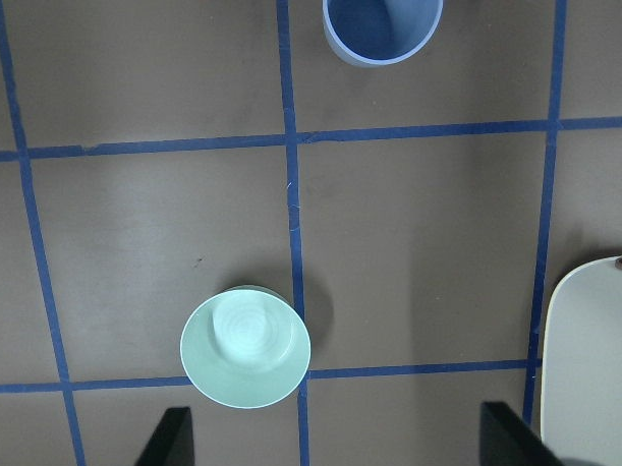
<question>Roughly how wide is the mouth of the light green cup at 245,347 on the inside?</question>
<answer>Approximately 0.110 m</answer>
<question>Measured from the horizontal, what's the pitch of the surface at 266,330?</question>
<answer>Approximately 3°</answer>
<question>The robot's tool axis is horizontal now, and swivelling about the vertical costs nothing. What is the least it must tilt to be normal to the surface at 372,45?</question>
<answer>Approximately 89°</answer>
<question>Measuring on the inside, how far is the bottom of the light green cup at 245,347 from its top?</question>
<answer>Approximately 0.042 m</answer>
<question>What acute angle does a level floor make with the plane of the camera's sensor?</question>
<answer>Approximately 13°</answer>
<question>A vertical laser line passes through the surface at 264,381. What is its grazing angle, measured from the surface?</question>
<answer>Approximately 17°</answer>
